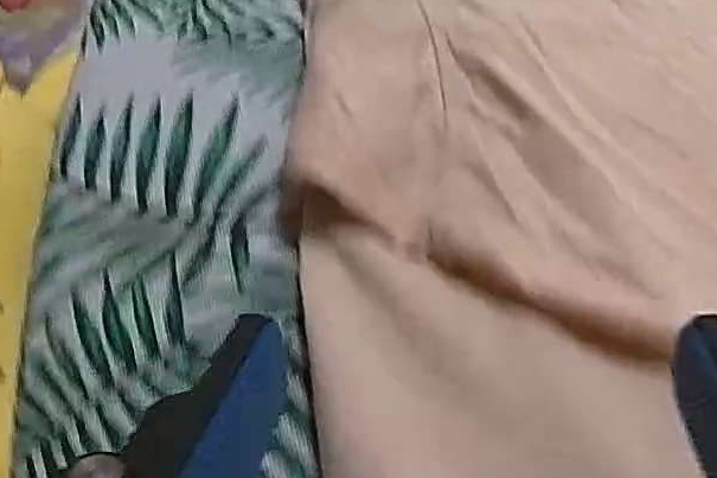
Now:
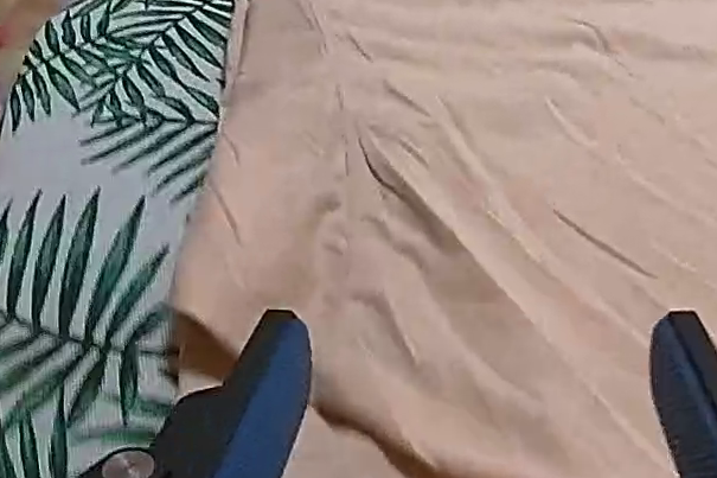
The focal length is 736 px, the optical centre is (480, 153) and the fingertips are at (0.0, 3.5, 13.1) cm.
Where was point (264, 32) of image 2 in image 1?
out of view
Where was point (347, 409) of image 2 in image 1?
[464, 257]
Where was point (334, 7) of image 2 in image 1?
out of view
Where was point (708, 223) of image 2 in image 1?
out of view
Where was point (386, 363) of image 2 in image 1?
[493, 217]
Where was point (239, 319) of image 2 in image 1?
[362, 184]
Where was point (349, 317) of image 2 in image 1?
[457, 182]
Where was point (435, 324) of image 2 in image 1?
[531, 187]
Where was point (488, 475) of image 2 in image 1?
[584, 305]
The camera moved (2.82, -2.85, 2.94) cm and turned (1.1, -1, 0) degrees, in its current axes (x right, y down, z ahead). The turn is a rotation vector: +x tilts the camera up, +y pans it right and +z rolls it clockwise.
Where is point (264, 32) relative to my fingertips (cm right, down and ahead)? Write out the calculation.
Same point in image 1: out of view, so can't triangulate
Depth by eye ≈ 26.5 cm
Right of the camera ≈ -8.1 cm
Down from the camera ≈ -4.5 cm
Offset = (right, down, depth) - fingertips = (-8.1, -4.5, 26.5) - (0.0, 3.5, 13.1) = (-8.1, -8.0, 13.4) cm
Between the fingers? no
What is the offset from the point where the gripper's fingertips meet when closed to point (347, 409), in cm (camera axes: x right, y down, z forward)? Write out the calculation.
Same point in image 1: (464, 257)
Lens distortion: too large to triangulate
Depth by eye ≈ 16.5 cm
Right of the camera ≈ -3.2 cm
Down from the camera ≈ 6.1 cm
Offset = (right, down, depth) - fingertips = (-3.2, 6.1, 16.5) - (0.0, 3.5, 13.1) = (-3.2, 2.6, 3.4) cm
Between the fingers? no
